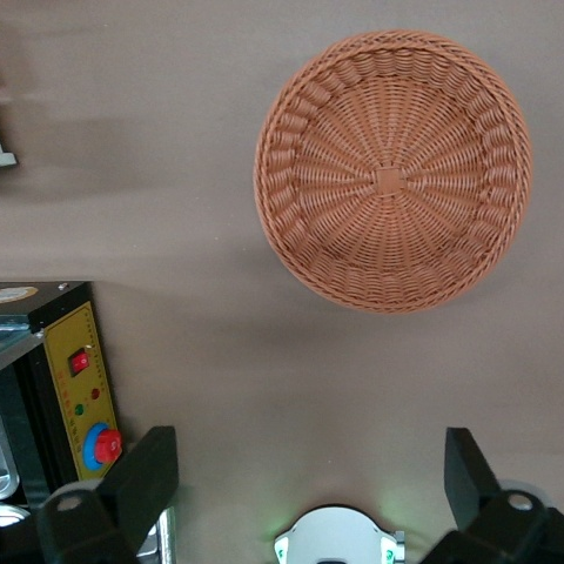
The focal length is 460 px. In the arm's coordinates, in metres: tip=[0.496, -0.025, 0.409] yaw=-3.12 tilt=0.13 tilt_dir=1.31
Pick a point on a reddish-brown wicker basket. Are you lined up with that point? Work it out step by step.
Reddish-brown wicker basket: at (394, 167)
Where the gripper would land: (348, 235)
Gap right in the image ≈ 0.054 m
Gap up in the image ≈ 0.078 m
Image right, in the arm's axes = (cos(yaw), sin(yaw)) = (cos(-3.12), sin(-3.12)) = (-1.000, -0.022)
Image up, in the arm's axes = (-sin(yaw), cos(yaw)) = (0.022, -1.000)
Move = gap right × image right + gap up × image up = 0.054 × (-1.000, -0.022) + 0.078 × (0.022, -1.000) = (-0.052, -0.079) m
Goal = tip + move = (0.496, -0.025) + (-0.052, -0.079) = (0.444, -0.104) m
Distance to move = √((-0.052)² + (-0.079)²) = 0.095 m
Lined up (within 0.02 m)? 0.095 ≥ 0.02, so no
